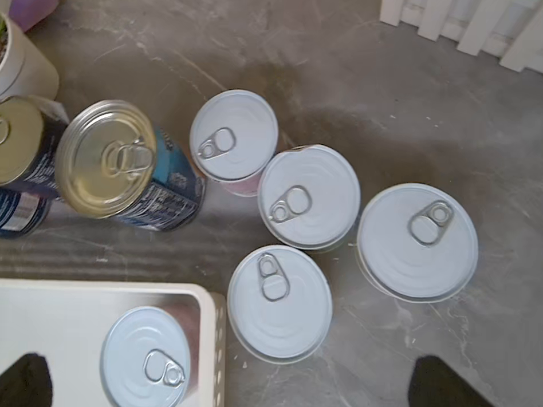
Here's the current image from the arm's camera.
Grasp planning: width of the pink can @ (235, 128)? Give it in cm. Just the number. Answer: 7.5
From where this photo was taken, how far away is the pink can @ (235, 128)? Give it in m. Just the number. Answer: 0.326
